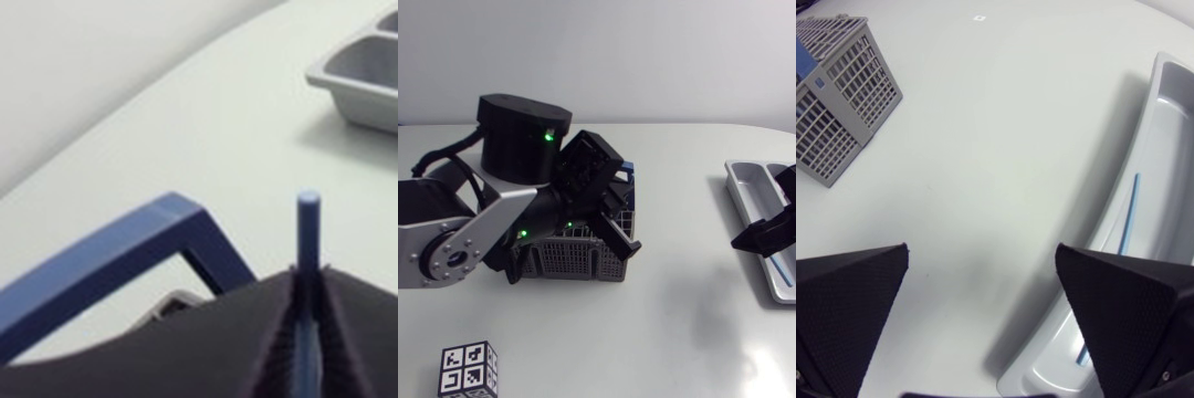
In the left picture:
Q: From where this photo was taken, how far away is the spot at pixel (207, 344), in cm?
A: 6.7 cm
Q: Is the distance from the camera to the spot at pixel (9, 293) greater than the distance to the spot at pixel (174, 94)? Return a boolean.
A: false
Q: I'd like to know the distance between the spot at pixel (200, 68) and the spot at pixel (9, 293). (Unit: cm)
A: 64.0 cm
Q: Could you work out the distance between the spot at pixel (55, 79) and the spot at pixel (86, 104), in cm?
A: 5.7 cm
